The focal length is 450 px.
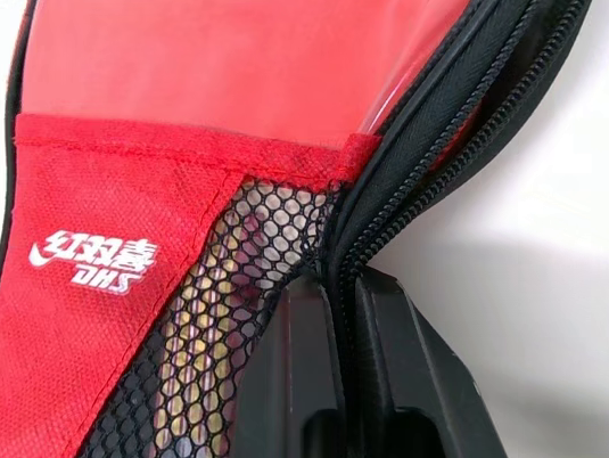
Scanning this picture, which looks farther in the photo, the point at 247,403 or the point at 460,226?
the point at 460,226

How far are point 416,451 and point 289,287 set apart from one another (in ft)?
0.117

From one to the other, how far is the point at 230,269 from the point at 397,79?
0.055 m

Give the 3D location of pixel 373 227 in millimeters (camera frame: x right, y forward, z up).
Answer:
(13, 88, 0)

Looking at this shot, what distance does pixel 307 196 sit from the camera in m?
0.099

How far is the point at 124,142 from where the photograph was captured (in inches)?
4.90

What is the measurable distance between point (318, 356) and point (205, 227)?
0.171ft

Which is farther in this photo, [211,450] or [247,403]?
[211,450]

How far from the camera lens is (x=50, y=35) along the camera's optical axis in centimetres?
14.7

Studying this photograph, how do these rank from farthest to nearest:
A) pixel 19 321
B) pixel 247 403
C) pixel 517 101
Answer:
1. pixel 19 321
2. pixel 517 101
3. pixel 247 403

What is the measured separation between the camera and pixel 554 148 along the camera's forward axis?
0.355 feet

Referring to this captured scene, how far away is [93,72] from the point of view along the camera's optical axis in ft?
0.453

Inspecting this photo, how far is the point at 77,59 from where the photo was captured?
14.1cm

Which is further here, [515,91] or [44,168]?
[44,168]

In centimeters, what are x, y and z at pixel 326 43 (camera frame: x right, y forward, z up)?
(0.5, 11.1, 4.5)

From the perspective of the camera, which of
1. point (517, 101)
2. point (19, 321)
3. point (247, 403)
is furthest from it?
point (19, 321)

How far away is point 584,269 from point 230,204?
3.22 inches

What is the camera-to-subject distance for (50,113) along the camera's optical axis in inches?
5.52

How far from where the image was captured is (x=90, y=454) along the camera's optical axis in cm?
10.2

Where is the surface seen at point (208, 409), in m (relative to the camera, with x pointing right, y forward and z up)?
(-0.021, 0.094, -0.039)

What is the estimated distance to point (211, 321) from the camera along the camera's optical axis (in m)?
0.100

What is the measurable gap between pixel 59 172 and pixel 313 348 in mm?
103
